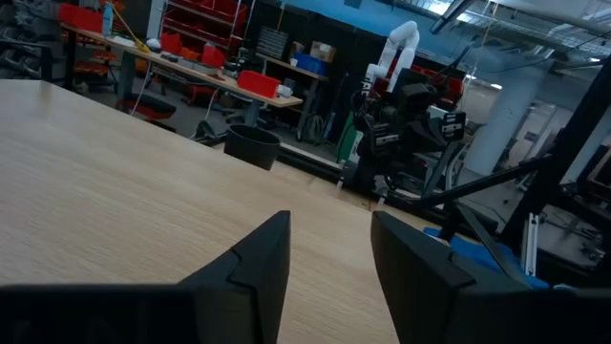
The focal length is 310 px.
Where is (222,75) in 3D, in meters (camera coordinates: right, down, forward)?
(-0.492, -0.580, 1.782)

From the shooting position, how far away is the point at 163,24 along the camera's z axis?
2.93 m

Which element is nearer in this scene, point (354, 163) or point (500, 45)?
point (354, 163)

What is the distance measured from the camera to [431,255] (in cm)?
7.3

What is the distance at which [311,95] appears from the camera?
10.052ft

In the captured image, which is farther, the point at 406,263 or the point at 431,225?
the point at 431,225

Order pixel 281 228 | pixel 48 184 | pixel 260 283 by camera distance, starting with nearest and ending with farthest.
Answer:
pixel 260 283 → pixel 281 228 → pixel 48 184

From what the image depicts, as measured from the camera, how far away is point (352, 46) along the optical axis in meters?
3.06

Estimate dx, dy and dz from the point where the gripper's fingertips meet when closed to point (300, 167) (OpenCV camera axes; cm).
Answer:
(-3.1, -3.9, 71.4)

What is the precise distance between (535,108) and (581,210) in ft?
9.79

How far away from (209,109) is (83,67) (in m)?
0.85

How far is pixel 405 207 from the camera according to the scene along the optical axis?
2.465 feet

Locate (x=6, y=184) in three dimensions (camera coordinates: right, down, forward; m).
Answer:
(-0.148, 0.005, 0.150)

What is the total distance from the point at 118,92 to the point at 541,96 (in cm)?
380.9

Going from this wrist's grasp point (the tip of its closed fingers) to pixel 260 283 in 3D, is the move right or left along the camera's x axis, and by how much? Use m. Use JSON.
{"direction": "left", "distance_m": 0.020}

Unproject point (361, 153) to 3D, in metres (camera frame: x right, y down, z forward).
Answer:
(0.131, -0.054, 0.758)

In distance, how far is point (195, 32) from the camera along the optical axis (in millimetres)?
2945

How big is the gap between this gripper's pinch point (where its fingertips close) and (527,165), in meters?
0.75

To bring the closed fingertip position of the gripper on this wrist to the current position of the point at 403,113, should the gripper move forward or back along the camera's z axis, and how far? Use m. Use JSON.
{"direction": "forward", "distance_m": 0.492}

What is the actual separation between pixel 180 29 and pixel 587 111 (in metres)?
3.21

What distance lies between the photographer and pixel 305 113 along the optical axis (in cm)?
303.5

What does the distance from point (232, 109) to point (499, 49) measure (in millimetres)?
2860

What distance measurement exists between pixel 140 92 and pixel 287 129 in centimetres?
140.6

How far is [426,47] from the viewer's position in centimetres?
334.8

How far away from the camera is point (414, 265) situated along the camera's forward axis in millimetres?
78

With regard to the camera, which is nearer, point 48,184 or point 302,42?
point 48,184

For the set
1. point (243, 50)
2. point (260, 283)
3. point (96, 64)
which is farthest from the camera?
point (243, 50)
